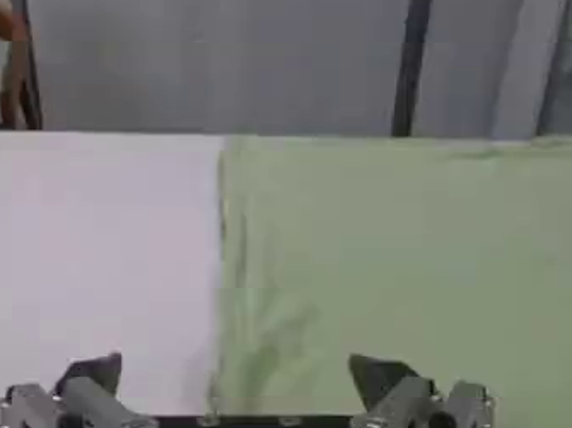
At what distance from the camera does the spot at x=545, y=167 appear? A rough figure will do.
60 cm
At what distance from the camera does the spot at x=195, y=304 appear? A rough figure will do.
36 cm
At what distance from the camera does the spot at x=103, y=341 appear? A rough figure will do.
32 cm
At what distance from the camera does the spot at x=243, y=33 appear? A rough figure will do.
179 cm
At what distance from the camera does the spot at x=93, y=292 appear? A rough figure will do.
36 cm
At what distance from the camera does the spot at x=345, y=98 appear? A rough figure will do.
189 cm
